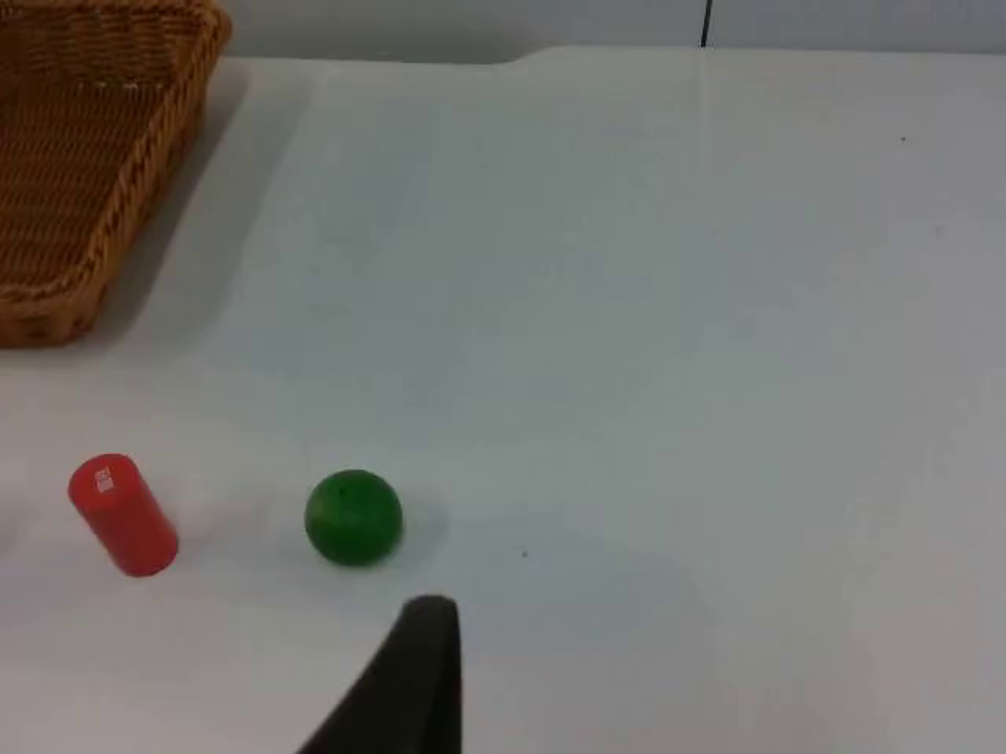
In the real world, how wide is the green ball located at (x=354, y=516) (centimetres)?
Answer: About 4.3 cm
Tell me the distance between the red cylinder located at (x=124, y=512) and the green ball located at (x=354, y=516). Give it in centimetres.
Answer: About 9.5 cm
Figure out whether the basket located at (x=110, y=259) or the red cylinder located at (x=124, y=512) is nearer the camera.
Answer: The red cylinder
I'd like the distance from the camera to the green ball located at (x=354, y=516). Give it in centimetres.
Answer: About 41.6 cm
